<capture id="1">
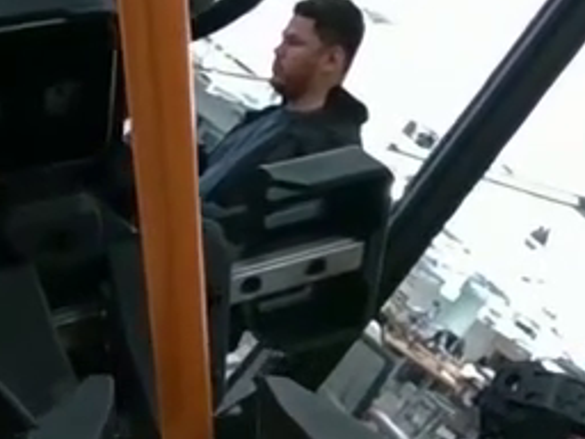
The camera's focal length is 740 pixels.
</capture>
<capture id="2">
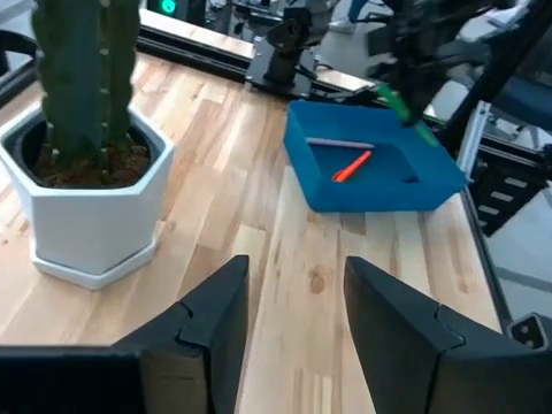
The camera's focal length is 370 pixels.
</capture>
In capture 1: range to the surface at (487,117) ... 587 millimetres
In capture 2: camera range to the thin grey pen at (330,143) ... 655 millimetres
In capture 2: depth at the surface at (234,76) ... 724 millimetres
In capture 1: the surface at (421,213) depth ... 580 millimetres
